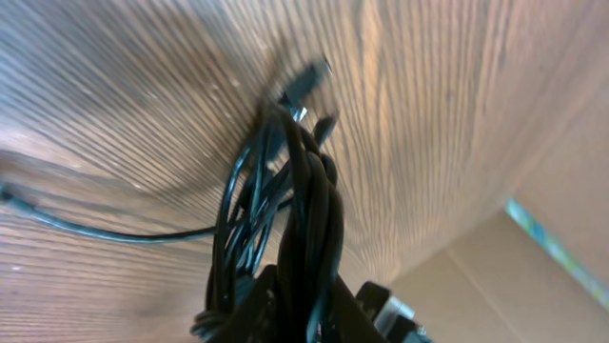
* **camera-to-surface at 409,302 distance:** 88.1 cm
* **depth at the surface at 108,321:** 26.9 cm
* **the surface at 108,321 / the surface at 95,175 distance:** 18.6 cm
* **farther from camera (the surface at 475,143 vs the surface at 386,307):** the surface at 475,143
